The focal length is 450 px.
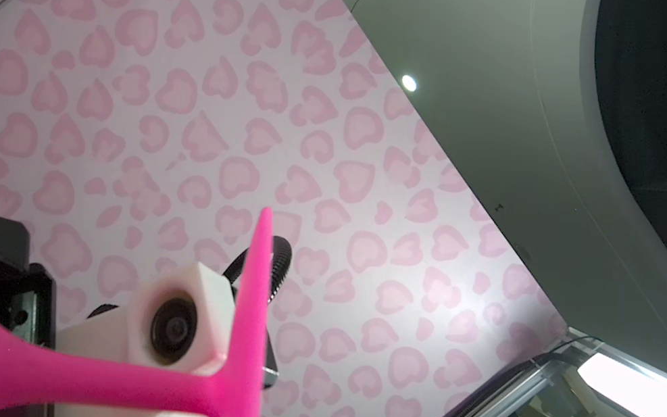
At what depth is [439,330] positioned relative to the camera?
88.6 centimetres

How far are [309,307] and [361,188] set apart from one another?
217mm

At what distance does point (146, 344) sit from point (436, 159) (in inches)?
30.19

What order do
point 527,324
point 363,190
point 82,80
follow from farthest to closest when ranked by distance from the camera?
point 527,324 > point 363,190 > point 82,80

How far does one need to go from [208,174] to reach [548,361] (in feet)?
2.127

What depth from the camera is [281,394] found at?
82.3 cm

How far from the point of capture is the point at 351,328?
84.7 centimetres

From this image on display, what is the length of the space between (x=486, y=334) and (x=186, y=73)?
67.7cm

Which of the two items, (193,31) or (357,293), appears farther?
(357,293)

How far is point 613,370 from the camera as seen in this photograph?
2.657 ft

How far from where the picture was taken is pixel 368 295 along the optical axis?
0.851 meters

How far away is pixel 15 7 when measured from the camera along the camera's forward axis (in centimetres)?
62.5

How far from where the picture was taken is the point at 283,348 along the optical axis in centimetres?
81.8

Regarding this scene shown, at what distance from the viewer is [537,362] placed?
90.0 centimetres

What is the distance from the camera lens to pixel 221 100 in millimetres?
746

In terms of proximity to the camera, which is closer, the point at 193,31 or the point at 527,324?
the point at 193,31

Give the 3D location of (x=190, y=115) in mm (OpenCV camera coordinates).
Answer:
(-245, -147, 732)

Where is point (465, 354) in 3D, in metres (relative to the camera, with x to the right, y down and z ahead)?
(0.215, 0.239, 0.898)

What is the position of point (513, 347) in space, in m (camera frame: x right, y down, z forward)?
(0.295, 0.225, 0.914)

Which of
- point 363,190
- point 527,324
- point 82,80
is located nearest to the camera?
point 82,80

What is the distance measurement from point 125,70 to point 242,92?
0.657 ft

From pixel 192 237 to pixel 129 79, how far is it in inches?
10.80

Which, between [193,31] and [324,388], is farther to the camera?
[324,388]
